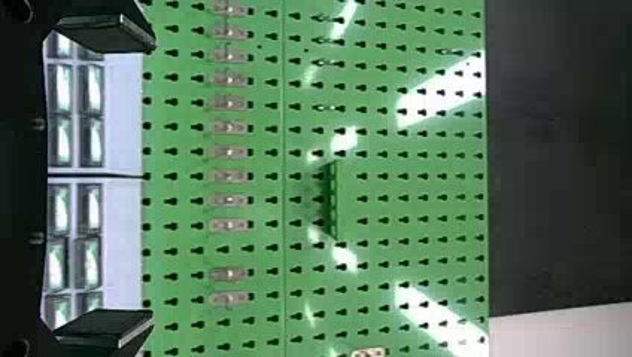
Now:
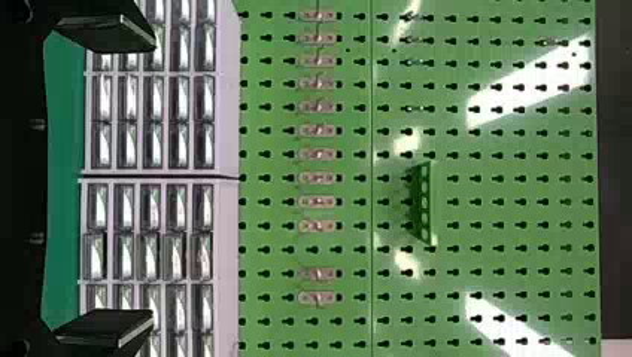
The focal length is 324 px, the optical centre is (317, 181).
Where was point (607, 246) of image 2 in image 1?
[495, 235]
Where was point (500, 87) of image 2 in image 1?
[405, 90]
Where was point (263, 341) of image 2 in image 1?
[171, 347]
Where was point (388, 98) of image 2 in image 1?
[299, 97]
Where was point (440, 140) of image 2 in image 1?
[350, 139]
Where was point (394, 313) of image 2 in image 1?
[306, 308]
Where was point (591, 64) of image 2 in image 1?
[481, 73]
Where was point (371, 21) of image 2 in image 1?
[284, 19]
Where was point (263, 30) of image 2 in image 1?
[168, 20]
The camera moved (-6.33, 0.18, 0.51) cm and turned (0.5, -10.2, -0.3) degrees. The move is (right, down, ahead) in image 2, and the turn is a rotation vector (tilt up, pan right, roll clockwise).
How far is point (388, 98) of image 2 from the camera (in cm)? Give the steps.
In image 1: (299, 97)
Lens distortion: small
Without the rotation = (299, 97) rotated by (-0.5, 10.2, 0.3) degrees = (357, 100)
Parallax in x = 357 - 388 = -31 px
Pixels from centre = 357 - 317 = 40 px
Depth = (focal length * move right - pixels from centre * move ahead) / parallax = (324 * (-6.33) - 40 * 0.51) / (-31) = (-2050.92 - 20.4) / (-31) = -2071.32 / (-31) = 66.8 cm
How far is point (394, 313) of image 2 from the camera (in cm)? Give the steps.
In image 1: (306, 308)
Lens distortion: small
Without the rotation = (306, 308) rotated by (-0.5, 10.2, 0.3) degrees = (363, 313)
Parallax in x = 363 - 394 = -31 px
Pixels from centre = 363 - 317 = 46 px
Depth = (focal length * move right - pixels from centre * move ahead) / parallax = (324 * (-6.33) - 46 * 0.51) / (-31) = (-2050.92 - 23.46) / (-31) = -2074.38 / (-31) = 66.9 cm
